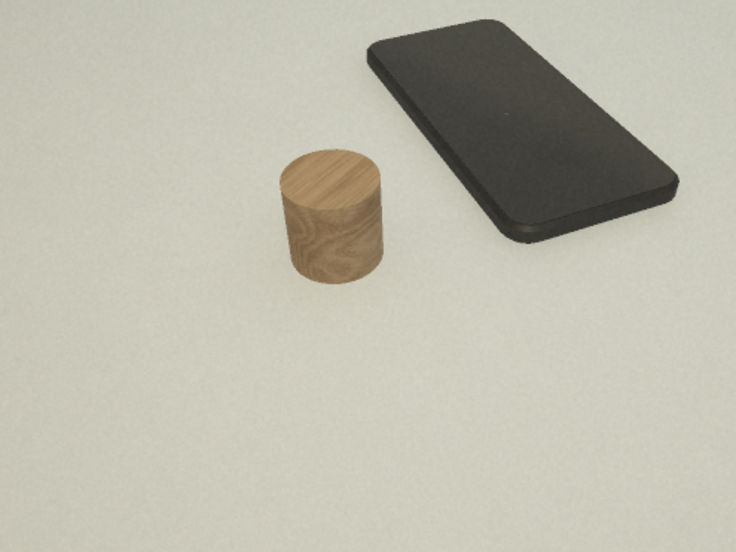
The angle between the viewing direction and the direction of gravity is 46°.
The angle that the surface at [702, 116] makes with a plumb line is 90°.
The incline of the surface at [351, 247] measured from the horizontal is 90°.
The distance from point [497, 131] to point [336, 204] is 95 mm.
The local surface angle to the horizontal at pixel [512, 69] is 0°.
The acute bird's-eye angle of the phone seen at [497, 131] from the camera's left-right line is 69°.
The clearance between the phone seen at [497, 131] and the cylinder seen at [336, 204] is 39 mm.
